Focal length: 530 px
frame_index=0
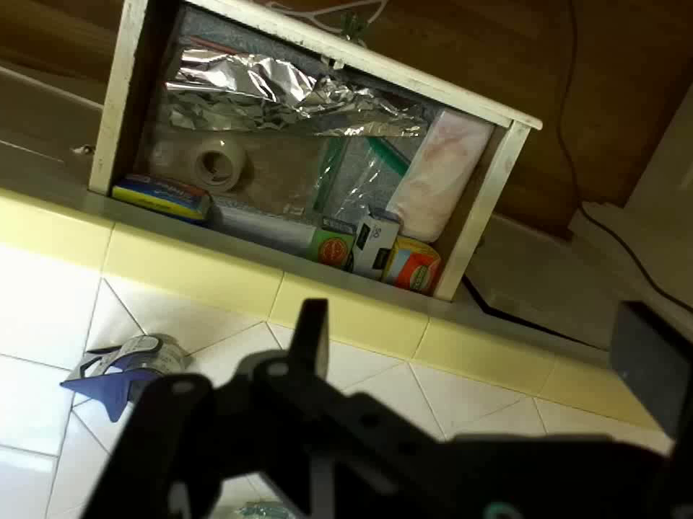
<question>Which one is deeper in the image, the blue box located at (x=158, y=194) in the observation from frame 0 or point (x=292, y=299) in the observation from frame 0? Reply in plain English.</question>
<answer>Out of point (x=292, y=299) in the observation from frame 0 and the blue box located at (x=158, y=194) in the observation from frame 0, the one further from the camera is the blue box located at (x=158, y=194) in the observation from frame 0.</answer>
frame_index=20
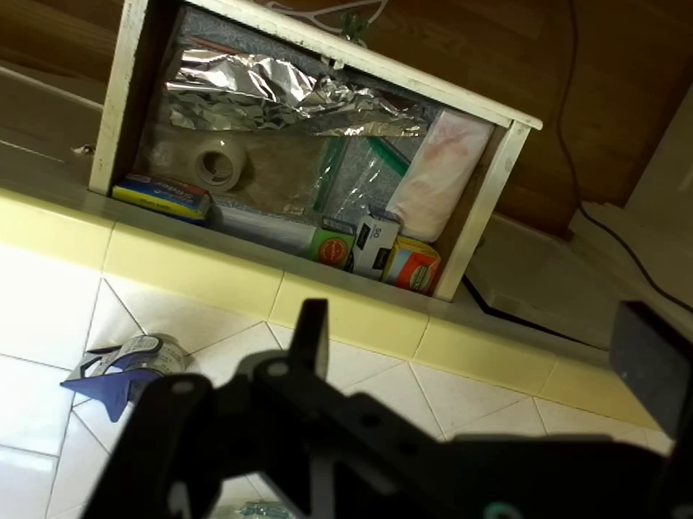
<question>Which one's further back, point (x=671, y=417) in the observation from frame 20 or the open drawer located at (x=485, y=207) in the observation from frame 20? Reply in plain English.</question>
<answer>Of point (x=671, y=417) in the observation from frame 20 and the open drawer located at (x=485, y=207) in the observation from frame 20, the more remote from the camera is the open drawer located at (x=485, y=207) in the observation from frame 20.</answer>
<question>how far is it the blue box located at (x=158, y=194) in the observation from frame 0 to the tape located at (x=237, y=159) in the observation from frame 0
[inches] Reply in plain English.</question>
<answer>distance from the blue box located at (x=158, y=194) in the observation from frame 0 to the tape located at (x=237, y=159) in the observation from frame 0 is roughly 3.8 inches</answer>
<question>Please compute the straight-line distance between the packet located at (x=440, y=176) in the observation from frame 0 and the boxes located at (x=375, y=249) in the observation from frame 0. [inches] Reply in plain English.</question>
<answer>Measured point to point, the packet located at (x=440, y=176) in the observation from frame 0 and the boxes located at (x=375, y=249) in the observation from frame 0 are 4.8 inches apart.</answer>
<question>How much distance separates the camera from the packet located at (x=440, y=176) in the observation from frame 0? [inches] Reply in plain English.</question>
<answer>Relative to the camera, the packet located at (x=440, y=176) in the observation from frame 0 sits at a depth of 25.8 inches.</answer>
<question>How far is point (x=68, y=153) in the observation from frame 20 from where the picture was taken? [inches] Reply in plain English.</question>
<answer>Point (x=68, y=153) in the observation from frame 20 is at a depth of 25.5 inches.</answer>
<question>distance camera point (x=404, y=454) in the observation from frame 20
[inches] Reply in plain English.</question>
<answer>Seen from the camera, point (x=404, y=454) in the observation from frame 20 lies at a depth of 3.3 inches.</answer>
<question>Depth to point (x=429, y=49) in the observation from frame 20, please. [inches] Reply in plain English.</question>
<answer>By my estimate, point (x=429, y=49) in the observation from frame 20 is 48.5 inches from the camera.</answer>
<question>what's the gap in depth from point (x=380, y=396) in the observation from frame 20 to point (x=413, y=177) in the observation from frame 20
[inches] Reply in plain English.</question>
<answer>Measured from the camera, point (x=413, y=177) in the observation from frame 20 sits behind point (x=380, y=396) in the observation from frame 20 by 4.0 inches.</answer>
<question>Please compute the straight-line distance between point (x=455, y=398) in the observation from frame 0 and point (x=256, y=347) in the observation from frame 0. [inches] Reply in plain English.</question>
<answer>distance from point (x=455, y=398) in the observation from frame 0 to point (x=256, y=347) in the observation from frame 0 is roughly 8.7 inches</answer>
